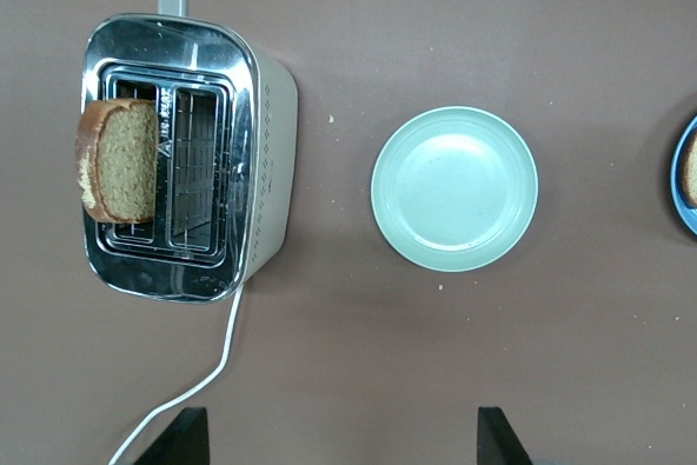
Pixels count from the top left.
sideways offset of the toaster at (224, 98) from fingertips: Left 0.115 m
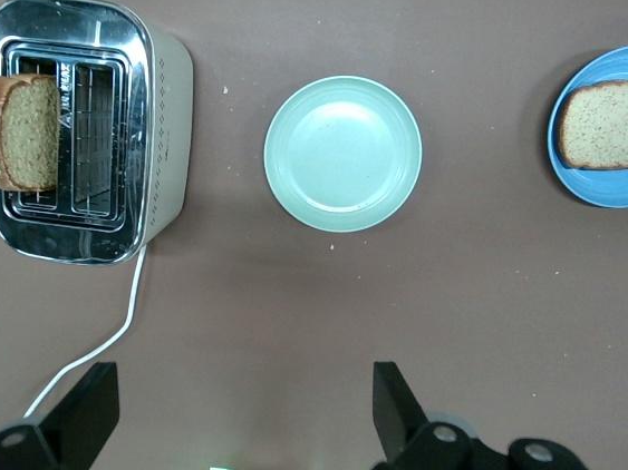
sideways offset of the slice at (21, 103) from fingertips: Left 0.208 m
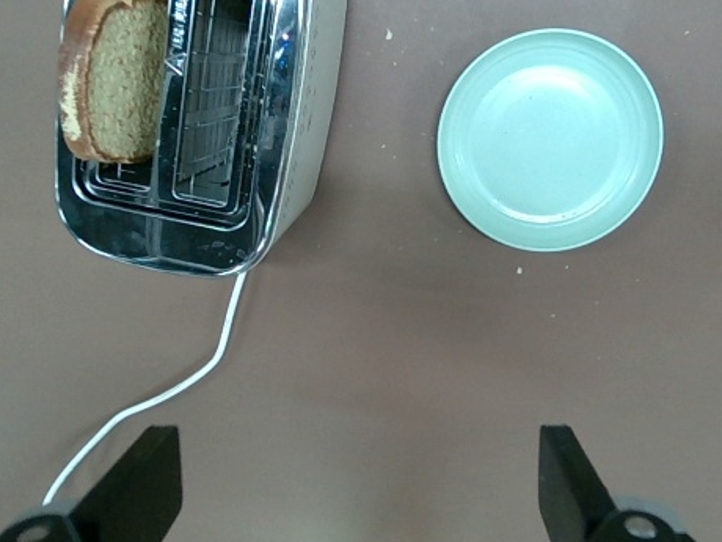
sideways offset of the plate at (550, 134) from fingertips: Right 0.146 m
